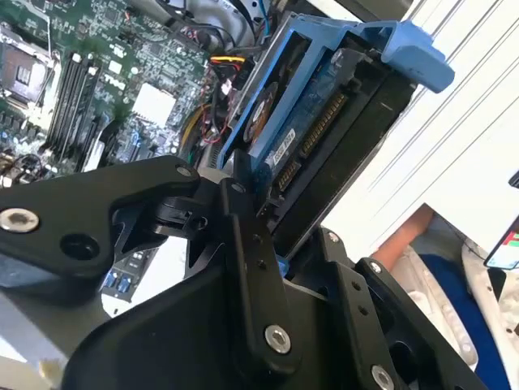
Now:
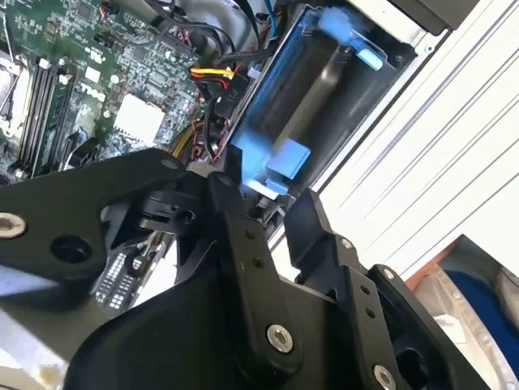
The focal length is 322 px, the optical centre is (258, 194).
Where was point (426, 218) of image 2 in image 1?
[395, 187]
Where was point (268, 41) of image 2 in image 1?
[263, 38]
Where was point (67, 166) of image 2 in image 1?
[98, 142]
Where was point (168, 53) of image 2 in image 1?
[179, 48]
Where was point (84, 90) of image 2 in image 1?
[107, 80]
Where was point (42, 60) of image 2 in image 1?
[75, 55]
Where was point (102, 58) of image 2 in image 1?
[124, 53]
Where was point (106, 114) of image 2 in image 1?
[125, 101]
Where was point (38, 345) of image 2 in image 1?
on the gripper
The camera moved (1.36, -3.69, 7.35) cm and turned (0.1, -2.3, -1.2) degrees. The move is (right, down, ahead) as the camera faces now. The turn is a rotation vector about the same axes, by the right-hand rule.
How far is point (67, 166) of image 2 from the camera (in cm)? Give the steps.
Match in image 1: (98, 142)
Lens distortion: small
Without the rotation = (98, 142) rotated by (-0.1, 2.3, 1.2) degrees = (115, 140)
Shift in x = 115 − 67 = 48 px
Pixels from centre = 115 − 258 = -143 px
Depth = (focal length × move right − pixels from centre × move ahead) / shift = (322 × 1.36 − (-143) × 7.35) / 48 = (437.92 − (-1051.05)) / 48 = 1488.97 / 48 = 31.0 cm
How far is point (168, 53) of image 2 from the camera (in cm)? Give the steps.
Match in image 1: (179, 48)
Lens distortion: small
Without the rotation = (179, 48) rotated by (-0.1, 2.3, 1.2) degrees = (196, 48)
Shift in x = 196 − 168 = 28 px
Pixels from centre = 196 − 258 = -62 px
Depth = (focal length × move right − pixels from centre × move ahead) / shift = (322 × 1.36 − (-62) × 7.35) / 28 = (437.92 − (-455.7)) / 28 = 893.62 / 28 = 31.9 cm
